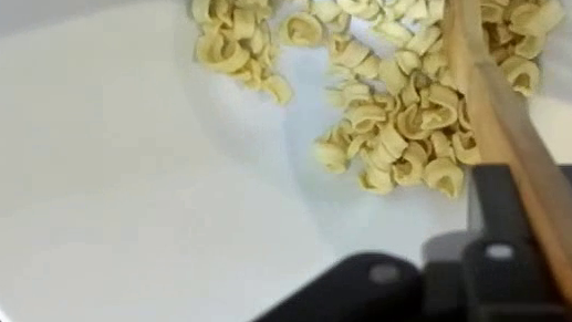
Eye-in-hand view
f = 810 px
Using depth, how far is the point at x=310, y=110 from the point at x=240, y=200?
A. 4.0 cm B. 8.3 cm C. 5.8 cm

C. 5.8 cm

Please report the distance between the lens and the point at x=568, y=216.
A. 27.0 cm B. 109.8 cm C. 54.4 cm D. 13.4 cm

D. 13.4 cm

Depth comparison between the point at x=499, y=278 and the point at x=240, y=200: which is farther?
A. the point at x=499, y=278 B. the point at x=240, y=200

B. the point at x=240, y=200

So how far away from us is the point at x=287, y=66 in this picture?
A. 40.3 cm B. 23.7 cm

A. 40.3 cm

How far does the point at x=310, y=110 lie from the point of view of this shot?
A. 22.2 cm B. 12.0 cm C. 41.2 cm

C. 41.2 cm

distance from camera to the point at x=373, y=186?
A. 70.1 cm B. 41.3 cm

B. 41.3 cm

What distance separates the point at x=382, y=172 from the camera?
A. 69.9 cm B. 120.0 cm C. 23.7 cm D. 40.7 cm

D. 40.7 cm

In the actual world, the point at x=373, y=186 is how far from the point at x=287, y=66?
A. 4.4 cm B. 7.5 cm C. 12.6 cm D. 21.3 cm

B. 7.5 cm

